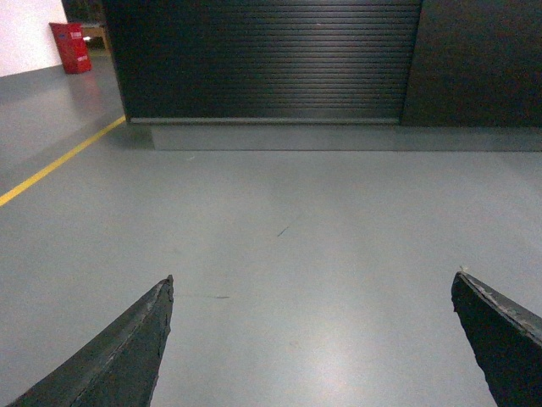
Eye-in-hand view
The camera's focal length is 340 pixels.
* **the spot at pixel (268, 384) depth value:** 2ft
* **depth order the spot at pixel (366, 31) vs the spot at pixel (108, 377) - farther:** the spot at pixel (366, 31)
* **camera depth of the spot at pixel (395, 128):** 5ft
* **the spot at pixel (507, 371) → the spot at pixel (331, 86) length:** 5ft
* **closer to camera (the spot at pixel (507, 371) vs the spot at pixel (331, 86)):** the spot at pixel (507, 371)
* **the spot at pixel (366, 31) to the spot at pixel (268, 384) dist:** 5ft
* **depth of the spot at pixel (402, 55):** 5ft
